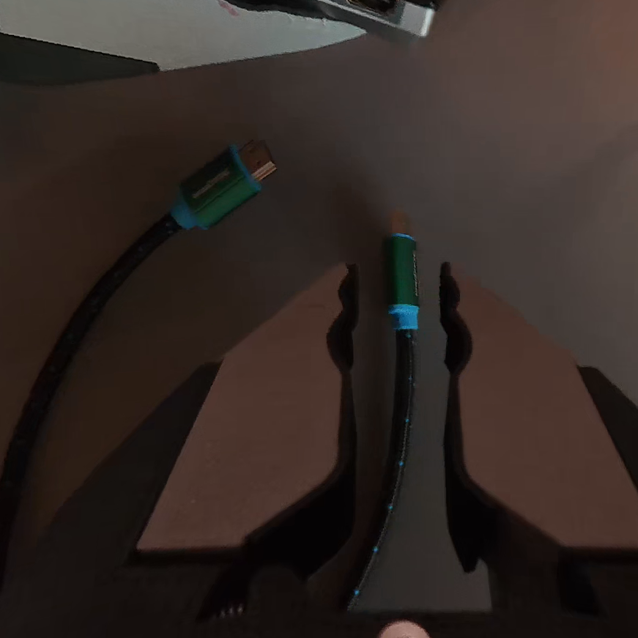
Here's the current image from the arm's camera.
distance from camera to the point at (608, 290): 0.16 m
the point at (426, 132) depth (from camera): 0.20 m
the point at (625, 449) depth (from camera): 0.07 m
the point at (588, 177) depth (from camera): 0.18 m
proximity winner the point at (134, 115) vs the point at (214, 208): the point at (214, 208)
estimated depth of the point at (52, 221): 0.23 m
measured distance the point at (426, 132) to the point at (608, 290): 0.10 m
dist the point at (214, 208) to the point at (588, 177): 0.14 m
